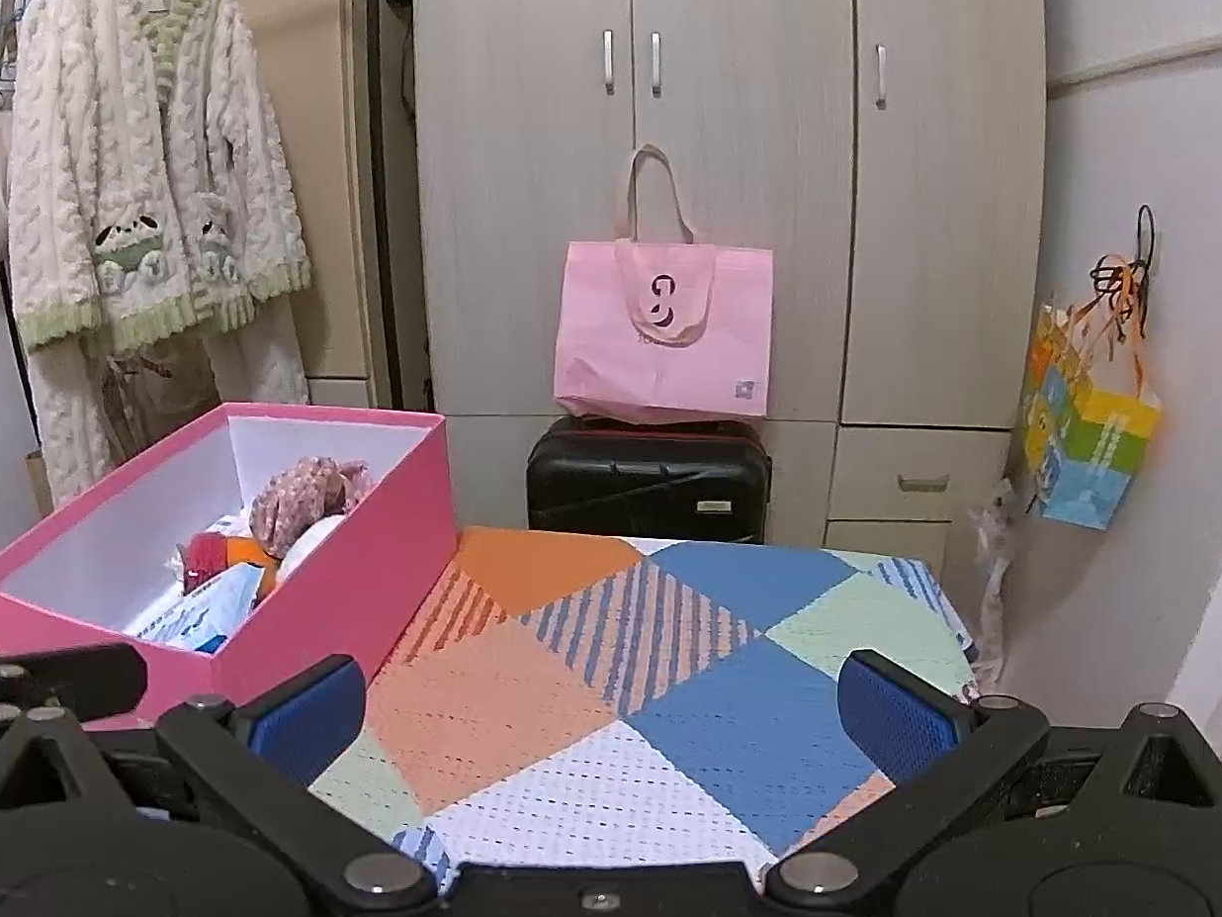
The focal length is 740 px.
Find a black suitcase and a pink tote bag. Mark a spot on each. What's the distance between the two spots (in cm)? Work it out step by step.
Black suitcase: pixel (597, 474), depth ≈ 106.1 cm
Pink tote bag: pixel (662, 335), depth ≈ 106.4 cm
Offset in the image plane ≈ 22.5 cm
Depth offset = 106.4 - 106.1 = 0.3 cm
Straight-line distance = √(offset in the image plane² + depth offset²) = √(22.5² + 0.3²) = 22.5 cm
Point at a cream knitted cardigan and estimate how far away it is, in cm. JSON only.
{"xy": [152, 206], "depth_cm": 89.9}
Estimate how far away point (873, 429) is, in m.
1.225
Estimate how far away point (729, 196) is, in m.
1.079
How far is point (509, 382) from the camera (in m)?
1.242
